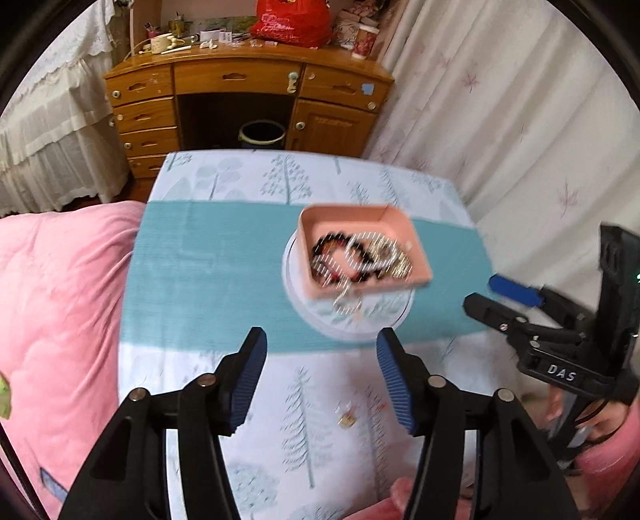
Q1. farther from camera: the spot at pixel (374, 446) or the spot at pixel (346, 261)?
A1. The spot at pixel (346, 261).

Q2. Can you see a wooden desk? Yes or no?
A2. Yes.

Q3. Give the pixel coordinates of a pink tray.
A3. (394, 224)

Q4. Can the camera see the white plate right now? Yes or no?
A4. Yes.

